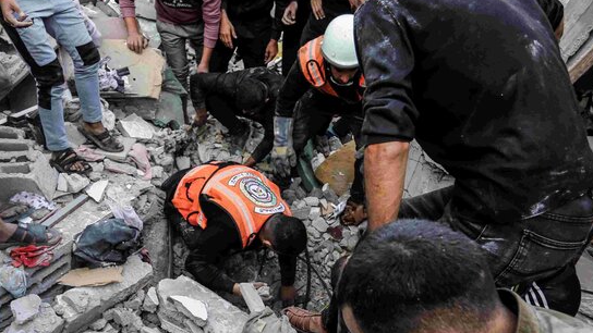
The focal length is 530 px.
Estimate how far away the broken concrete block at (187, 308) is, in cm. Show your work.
Opposite edges: (168, 296), (204, 326)
True size ≈ 30.1 cm
Size in pixels = √((204 - 168)² + (326 - 296)²) = 47 px
Depth = focal length · true size / size in pixels = 530 · 30.1 / 47 = 339.4 cm
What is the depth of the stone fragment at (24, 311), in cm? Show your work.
Opposite edges: (10, 304), (41, 303)
True size ≈ 18.3 cm
Size in pixels = √((41 - 10)² + (304 - 303)²) = 31 px
Depth = focal length · true size / size in pixels = 530 · 18.3 / 31 = 312.9 cm
